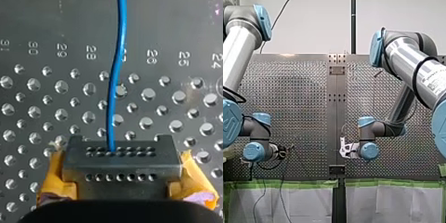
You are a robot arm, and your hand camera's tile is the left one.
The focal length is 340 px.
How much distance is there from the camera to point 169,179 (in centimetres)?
11.9

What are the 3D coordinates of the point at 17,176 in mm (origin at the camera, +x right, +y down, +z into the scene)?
(-72, 49, 260)

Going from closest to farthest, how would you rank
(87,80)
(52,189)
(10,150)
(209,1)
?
1. (52,189)
2. (209,1)
3. (87,80)
4. (10,150)

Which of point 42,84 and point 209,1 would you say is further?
point 42,84

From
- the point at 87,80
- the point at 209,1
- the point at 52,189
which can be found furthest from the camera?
the point at 87,80

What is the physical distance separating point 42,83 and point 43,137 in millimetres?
40

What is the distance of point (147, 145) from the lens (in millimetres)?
129

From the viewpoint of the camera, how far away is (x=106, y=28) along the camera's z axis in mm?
217

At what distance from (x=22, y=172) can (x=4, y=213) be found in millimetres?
40

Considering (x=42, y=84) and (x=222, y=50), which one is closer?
(x=222, y=50)

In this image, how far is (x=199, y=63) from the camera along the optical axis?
213mm

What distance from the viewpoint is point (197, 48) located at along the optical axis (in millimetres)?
211

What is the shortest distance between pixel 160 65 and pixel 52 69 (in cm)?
7.2

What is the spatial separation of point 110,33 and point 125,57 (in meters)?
0.018

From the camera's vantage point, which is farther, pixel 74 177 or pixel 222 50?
pixel 222 50

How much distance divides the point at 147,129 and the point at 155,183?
112 millimetres

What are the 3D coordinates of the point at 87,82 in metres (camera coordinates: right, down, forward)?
(-0.016, -0.020, 0.230)

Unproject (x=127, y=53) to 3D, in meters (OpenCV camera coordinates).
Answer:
(0.010, -0.037, 0.219)

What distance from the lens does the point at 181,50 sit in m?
0.213

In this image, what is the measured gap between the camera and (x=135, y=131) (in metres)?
0.233

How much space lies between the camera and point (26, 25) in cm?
22.6

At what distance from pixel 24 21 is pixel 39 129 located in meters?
0.075

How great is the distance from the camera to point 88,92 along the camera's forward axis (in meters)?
0.232
